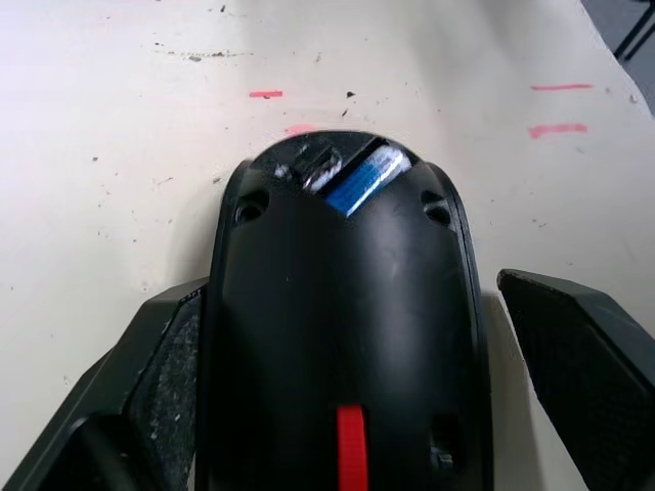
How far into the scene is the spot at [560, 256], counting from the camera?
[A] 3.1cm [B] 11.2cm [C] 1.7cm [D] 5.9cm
[B]
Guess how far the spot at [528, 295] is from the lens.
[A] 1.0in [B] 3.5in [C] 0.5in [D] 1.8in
[B]
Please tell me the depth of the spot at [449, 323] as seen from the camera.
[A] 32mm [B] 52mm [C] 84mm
[C]
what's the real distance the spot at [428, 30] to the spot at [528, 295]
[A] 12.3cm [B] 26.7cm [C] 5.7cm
[A]
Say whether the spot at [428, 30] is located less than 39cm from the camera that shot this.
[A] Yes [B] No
[A]
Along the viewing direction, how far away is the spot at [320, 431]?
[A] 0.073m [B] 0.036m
[A]
